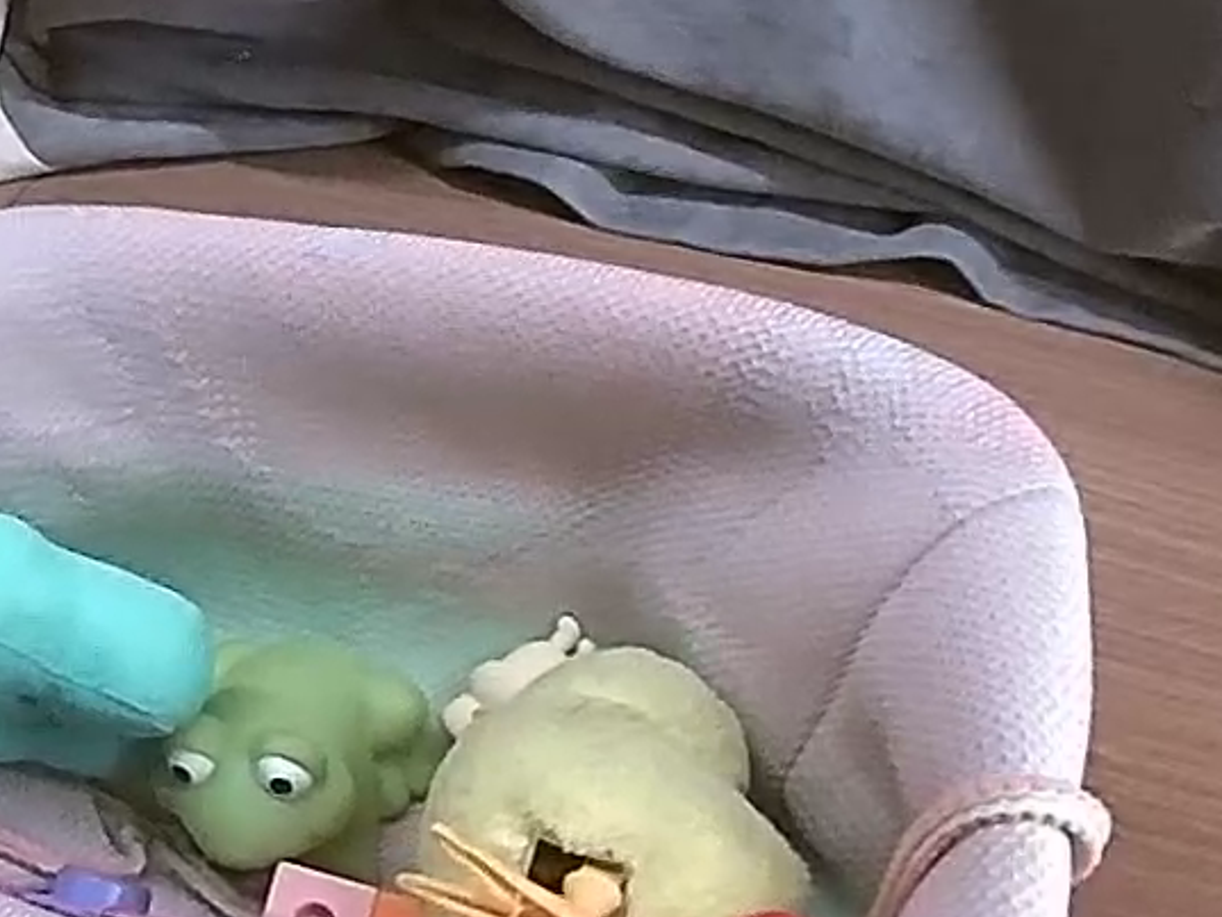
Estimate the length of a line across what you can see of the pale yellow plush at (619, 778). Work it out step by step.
Real size ≈ 5.7 cm
Edge pixels: (486, 703), (805, 883)
Size in pixels = √((805 - 486)² + (883 - 703)²) = 366 px
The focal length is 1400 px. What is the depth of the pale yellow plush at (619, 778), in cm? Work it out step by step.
Distance from the camera = focal length × real size / size in pixels = 1400 × 5.7 / 366 = 21.8 cm
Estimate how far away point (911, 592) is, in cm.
21.5
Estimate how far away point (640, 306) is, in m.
0.234
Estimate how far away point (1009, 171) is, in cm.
40.2
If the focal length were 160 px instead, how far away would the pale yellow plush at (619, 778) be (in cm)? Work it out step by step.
Distance from the camera = focal length × real size / size in pixels = 160 × 5.7 / 366 = 2.5 cm
